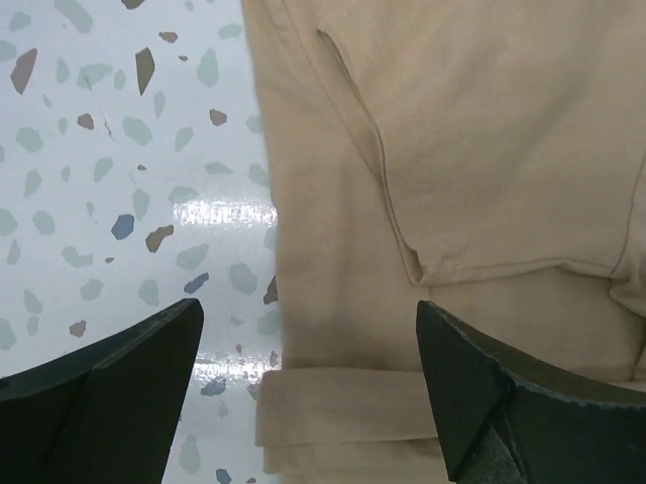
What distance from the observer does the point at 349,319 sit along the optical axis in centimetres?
20.9

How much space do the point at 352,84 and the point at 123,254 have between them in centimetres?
15.9

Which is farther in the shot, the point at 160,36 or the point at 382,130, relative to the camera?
the point at 160,36

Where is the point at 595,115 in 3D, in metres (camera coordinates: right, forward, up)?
(0.139, 0.203, 0.068)

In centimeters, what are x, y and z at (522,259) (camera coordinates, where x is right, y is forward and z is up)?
(9.7, 19.7, -0.7)

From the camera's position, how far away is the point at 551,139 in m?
0.205

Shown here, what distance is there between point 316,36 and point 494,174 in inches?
4.81

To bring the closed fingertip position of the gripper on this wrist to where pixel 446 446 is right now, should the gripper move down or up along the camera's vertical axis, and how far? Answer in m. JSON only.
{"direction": "down", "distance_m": 0.033}

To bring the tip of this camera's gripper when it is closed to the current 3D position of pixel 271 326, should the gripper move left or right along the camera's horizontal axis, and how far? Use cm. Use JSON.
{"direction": "left", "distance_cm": 2.4}

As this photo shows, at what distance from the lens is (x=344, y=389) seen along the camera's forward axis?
19.5 cm

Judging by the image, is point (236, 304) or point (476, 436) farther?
point (236, 304)

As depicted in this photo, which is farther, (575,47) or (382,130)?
(575,47)

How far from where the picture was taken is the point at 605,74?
0.203 metres

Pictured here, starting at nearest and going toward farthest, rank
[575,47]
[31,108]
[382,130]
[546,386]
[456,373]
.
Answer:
1. [546,386]
2. [456,373]
3. [382,130]
4. [575,47]
5. [31,108]

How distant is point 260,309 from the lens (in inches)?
8.44

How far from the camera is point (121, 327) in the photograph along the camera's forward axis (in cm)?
22.0

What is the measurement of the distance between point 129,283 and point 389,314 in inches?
5.73

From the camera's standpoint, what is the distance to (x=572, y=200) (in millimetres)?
202

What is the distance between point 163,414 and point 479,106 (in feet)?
0.639

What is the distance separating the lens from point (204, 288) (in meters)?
0.217

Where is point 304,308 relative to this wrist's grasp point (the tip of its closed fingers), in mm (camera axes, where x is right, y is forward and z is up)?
(-5, 62, -9)

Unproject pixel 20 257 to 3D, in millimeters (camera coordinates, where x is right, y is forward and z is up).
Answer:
(-180, 226, -7)

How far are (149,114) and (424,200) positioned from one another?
16.1 cm

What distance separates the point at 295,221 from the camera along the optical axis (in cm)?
21.1

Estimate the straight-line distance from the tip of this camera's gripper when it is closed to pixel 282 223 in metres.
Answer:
0.075

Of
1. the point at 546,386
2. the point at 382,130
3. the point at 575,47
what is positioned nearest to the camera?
the point at 546,386

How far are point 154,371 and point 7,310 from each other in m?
0.183
